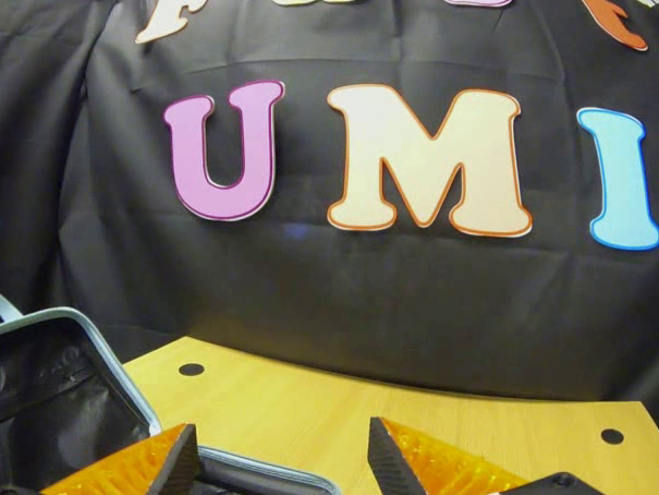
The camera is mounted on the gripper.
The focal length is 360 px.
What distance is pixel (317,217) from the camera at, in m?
0.683 m
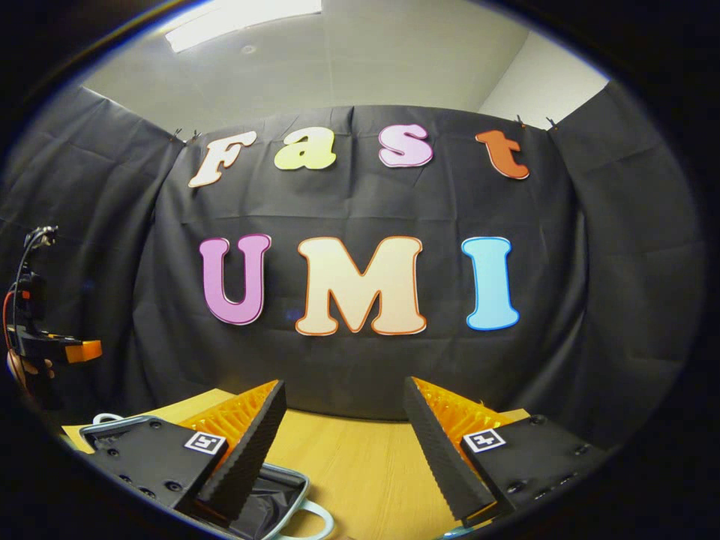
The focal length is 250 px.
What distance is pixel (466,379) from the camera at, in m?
0.635 m
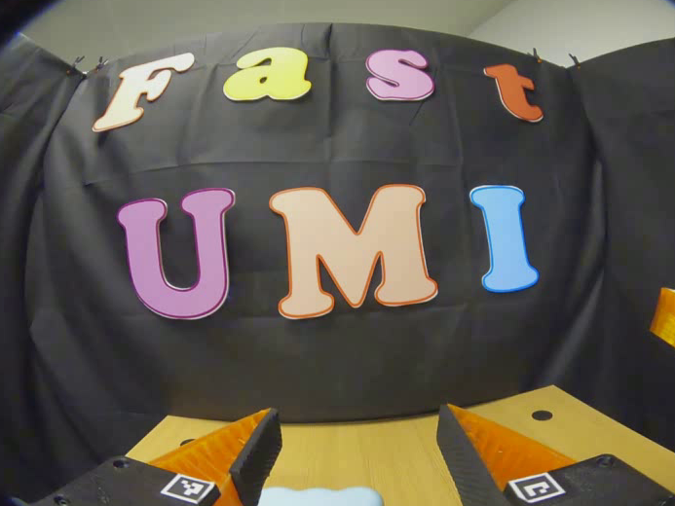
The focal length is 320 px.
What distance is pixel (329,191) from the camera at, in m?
0.624 m
